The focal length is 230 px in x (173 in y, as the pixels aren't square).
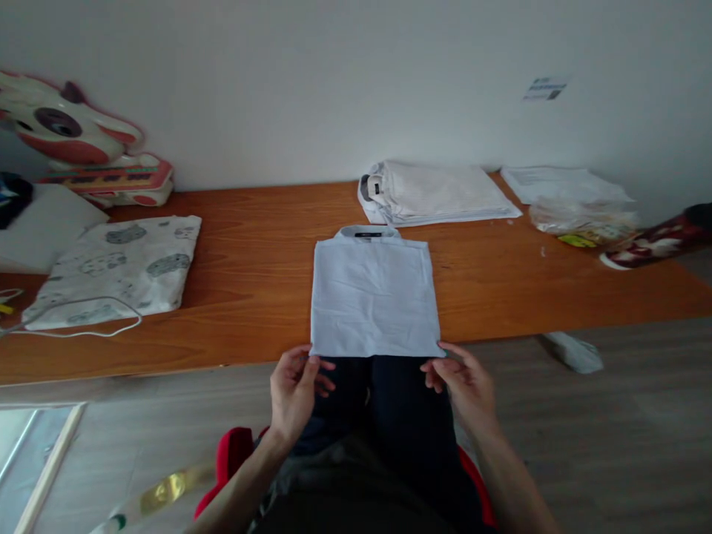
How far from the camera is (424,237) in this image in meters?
0.56

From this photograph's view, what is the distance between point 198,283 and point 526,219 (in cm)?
78.5

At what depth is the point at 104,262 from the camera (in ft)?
1.43

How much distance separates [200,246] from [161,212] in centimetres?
20.7

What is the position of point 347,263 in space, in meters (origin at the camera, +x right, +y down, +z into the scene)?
(-0.020, -0.009, 0.470)

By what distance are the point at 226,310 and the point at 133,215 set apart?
0.47m

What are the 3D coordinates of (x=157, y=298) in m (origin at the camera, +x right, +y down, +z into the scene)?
(-0.364, 0.077, 0.389)

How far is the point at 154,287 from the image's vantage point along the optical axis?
1.344ft

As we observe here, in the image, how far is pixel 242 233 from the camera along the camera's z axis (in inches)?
20.66

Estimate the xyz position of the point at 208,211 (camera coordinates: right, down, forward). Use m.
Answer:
(-0.384, -0.193, 0.567)

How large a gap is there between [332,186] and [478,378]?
654mm

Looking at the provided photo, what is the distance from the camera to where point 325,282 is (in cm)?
44.5

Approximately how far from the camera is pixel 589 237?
54.6 centimetres

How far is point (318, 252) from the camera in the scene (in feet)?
1.60

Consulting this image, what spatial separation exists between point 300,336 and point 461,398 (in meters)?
0.26

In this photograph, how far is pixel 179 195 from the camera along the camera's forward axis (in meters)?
0.62

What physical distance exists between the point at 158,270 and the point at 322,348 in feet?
1.28

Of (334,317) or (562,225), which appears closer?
(334,317)

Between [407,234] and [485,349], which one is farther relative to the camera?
[485,349]

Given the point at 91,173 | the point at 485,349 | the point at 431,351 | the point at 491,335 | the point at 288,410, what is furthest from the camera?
the point at 485,349

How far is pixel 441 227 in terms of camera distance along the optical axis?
0.59 metres

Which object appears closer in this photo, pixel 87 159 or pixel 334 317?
pixel 334 317

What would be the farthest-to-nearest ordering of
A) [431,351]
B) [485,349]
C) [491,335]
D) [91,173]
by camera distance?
[485,349], [91,173], [491,335], [431,351]
